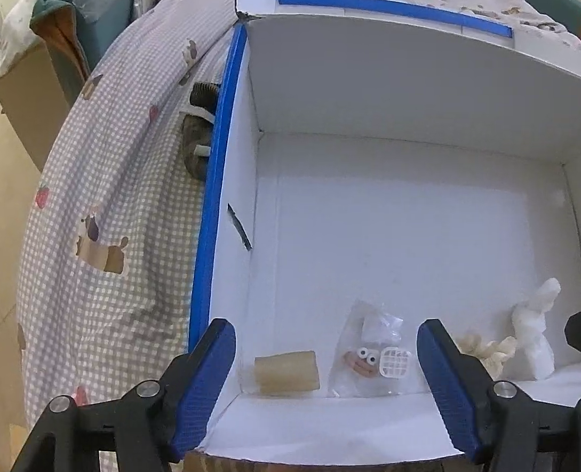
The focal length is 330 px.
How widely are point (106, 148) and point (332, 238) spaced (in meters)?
0.25

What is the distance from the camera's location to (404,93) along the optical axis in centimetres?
22.1

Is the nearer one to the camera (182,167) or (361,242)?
(361,242)

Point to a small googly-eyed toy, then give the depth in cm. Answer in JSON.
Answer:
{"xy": [367, 359], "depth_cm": 21.7}

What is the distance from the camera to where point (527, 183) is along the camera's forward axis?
0.858 ft

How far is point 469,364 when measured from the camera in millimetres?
77

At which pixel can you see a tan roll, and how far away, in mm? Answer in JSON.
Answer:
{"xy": [287, 372], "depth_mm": 213}

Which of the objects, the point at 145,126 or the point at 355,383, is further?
the point at 145,126

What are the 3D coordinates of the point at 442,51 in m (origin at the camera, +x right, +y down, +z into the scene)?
(0.098, -0.124, 0.176)

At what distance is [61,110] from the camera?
1.761 feet

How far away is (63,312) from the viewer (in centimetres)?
23.5

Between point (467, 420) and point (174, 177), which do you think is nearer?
point (467, 420)

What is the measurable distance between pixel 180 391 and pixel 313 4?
0.43 m

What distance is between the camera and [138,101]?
0.33 m

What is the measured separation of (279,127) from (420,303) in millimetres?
186

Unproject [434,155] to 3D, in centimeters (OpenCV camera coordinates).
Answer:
(13.0, -7.4, 27.2)

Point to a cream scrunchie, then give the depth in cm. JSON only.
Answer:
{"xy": [485, 348], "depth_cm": 19.8}

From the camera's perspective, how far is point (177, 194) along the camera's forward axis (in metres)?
0.30

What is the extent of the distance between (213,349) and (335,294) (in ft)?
0.50

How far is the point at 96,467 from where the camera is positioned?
0.06 meters
